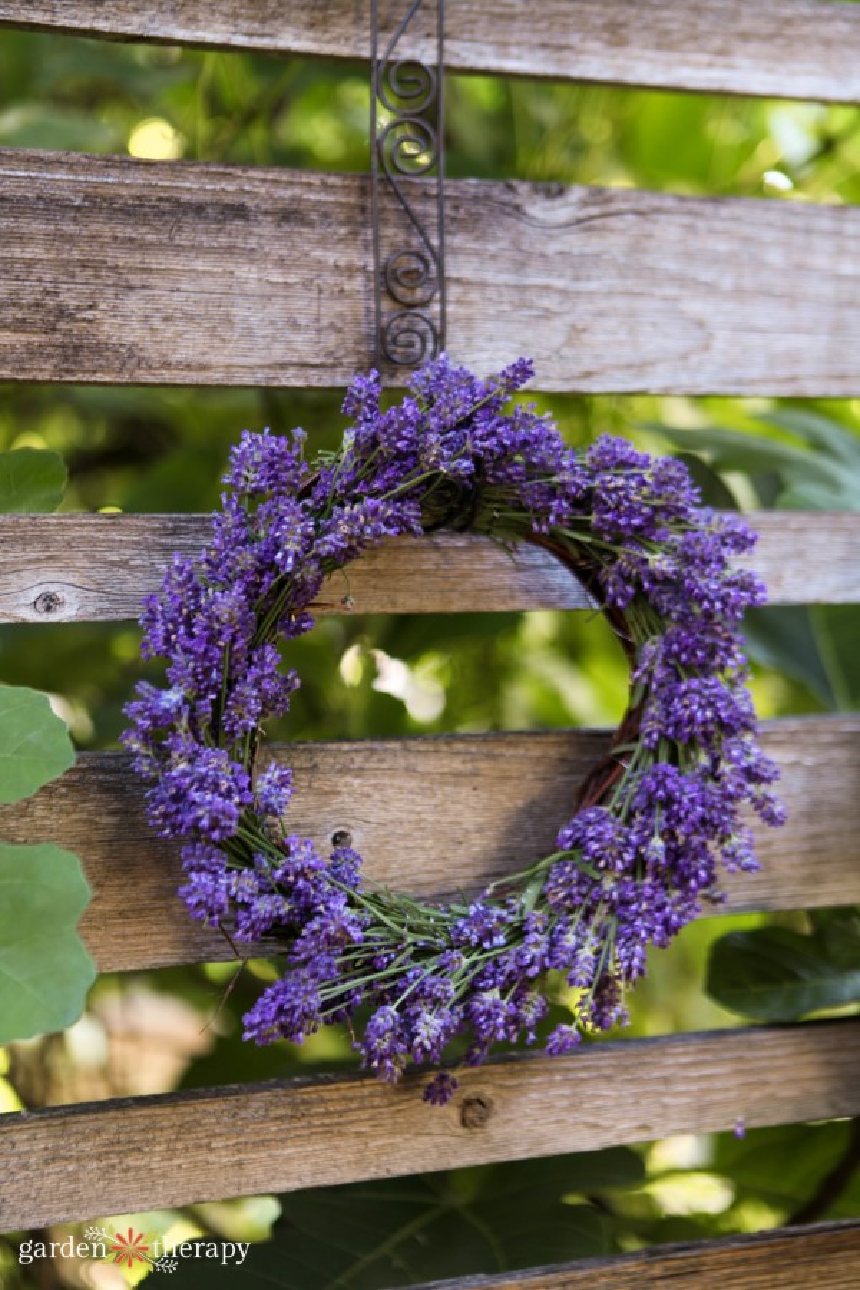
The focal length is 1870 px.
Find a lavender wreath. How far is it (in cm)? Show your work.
Location: (617, 810)
Opposite edges: (433, 1097), (473, 380)
Size in pixels = sqrt((473 - 433)^2 + (1097 - 380)^2) = 718 px
Actual size: about 32.0 cm
Distance = focal length * actual size / size in pixels = 1870 * 32.0 / 718 = 83.3 cm
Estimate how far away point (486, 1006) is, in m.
0.82
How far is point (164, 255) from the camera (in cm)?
86.0
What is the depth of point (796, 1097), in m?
0.97
